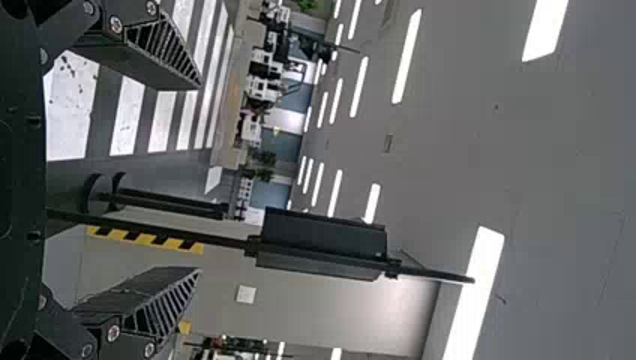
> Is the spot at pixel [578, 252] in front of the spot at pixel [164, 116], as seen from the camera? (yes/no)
Yes
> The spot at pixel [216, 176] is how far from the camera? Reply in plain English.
Roughly 25.6ft.
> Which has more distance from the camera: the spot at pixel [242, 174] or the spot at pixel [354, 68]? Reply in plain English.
The spot at pixel [242, 174] is farther.
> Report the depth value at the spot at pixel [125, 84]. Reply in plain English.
Roughly 7.7ft from the viewpoint.
